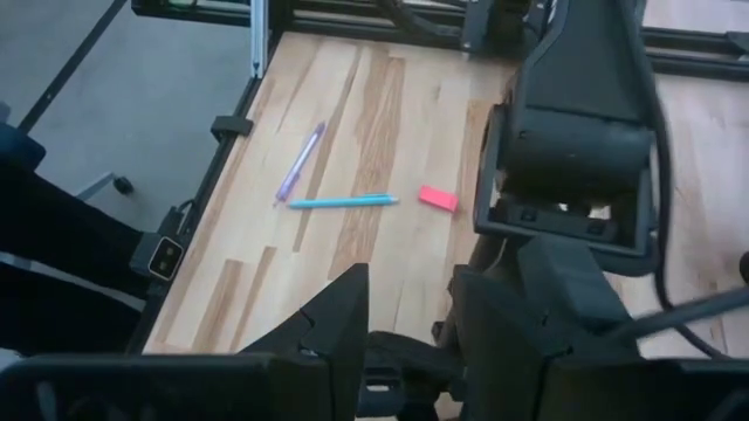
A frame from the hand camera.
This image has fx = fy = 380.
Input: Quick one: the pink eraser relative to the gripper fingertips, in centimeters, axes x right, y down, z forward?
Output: (6.4, -3.9, 38.2)
